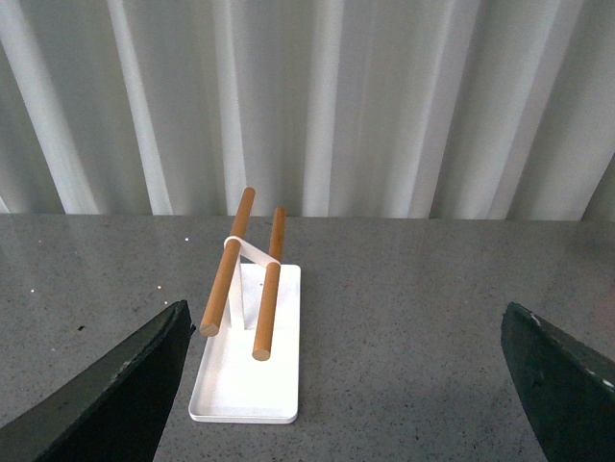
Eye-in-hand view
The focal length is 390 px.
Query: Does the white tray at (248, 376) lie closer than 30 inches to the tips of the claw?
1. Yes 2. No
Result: 1
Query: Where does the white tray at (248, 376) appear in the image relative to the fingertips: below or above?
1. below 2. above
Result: 1
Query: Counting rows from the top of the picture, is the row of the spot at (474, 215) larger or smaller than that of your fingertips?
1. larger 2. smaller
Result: 2
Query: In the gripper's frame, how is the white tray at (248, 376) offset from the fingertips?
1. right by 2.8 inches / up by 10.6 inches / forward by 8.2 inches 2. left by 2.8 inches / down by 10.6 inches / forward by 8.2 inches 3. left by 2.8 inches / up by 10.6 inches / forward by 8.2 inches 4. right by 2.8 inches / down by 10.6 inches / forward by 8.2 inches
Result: 2
